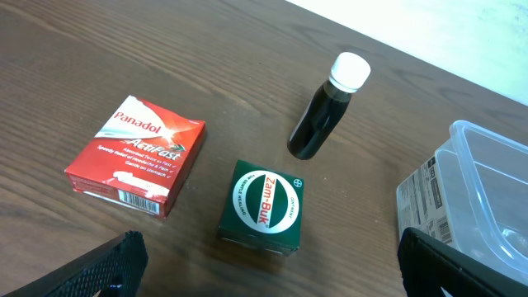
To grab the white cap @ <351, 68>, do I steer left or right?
right

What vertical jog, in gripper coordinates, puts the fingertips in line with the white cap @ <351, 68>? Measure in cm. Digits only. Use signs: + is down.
-3.5

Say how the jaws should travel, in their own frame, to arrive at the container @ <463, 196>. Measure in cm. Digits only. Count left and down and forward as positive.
(-15.8, 5.5, 10.3)

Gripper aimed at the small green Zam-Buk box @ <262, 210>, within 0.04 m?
no

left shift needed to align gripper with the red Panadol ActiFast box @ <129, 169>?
yes

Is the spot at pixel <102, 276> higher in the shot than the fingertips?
no

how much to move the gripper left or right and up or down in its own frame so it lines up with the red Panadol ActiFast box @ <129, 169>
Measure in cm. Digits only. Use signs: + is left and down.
(9.8, 2.7)

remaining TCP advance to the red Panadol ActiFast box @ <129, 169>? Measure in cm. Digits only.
9.6

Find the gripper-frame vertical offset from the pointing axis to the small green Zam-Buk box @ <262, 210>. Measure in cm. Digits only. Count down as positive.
6.4

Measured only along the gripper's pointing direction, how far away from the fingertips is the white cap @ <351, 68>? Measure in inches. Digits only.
6.1

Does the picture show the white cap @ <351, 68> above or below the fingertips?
above

